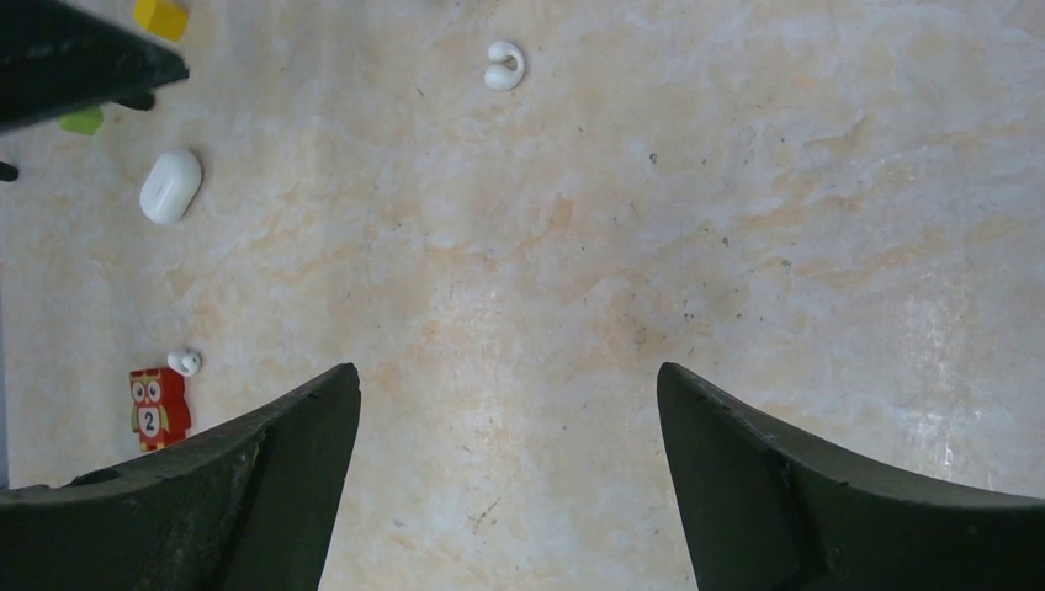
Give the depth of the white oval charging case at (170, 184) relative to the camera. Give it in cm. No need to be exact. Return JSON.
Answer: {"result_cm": 42}
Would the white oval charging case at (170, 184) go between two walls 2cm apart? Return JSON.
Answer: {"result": false}
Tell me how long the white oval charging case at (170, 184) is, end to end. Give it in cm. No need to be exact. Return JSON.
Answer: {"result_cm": 7}
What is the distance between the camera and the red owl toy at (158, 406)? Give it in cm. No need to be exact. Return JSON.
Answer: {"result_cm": 44}
